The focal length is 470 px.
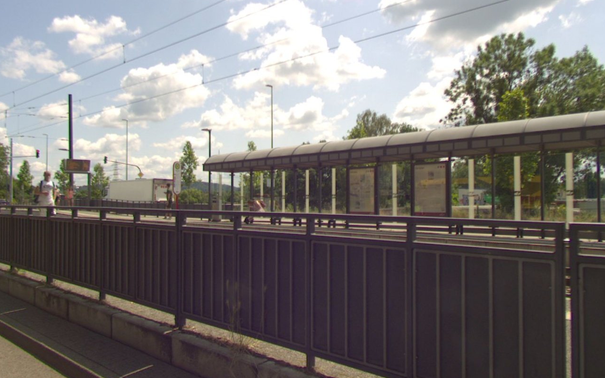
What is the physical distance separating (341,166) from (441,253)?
6855mm

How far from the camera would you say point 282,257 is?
12.6 meters

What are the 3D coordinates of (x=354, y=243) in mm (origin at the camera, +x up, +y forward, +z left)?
(-1580, 14125, -1541)

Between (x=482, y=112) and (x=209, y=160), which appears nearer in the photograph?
(x=209, y=160)

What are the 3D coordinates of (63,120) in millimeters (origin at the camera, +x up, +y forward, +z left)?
(4900, 33971, 17590)

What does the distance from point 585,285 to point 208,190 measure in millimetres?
16352

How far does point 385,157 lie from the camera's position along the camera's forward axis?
49.7 feet

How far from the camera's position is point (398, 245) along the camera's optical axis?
13161 millimetres

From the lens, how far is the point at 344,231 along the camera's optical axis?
15.8 meters

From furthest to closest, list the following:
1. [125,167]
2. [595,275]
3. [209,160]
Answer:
[125,167] → [209,160] → [595,275]

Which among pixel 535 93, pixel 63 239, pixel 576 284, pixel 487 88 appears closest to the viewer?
pixel 63 239

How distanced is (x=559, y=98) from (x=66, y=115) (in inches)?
1696

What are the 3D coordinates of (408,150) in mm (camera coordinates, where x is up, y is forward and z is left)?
(1152, 14684, -3252)

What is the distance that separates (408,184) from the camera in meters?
16.4

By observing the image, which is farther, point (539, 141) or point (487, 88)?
point (487, 88)

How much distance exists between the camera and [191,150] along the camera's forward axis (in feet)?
189

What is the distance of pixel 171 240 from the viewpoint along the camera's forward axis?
644 inches

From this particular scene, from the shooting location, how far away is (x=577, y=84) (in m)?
40.1

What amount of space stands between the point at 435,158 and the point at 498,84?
3084cm

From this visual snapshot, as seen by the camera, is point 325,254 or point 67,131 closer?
point 325,254

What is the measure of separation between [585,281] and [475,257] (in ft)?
11.8

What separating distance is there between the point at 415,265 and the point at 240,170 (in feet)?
44.5

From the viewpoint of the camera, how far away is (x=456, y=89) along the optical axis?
48052mm
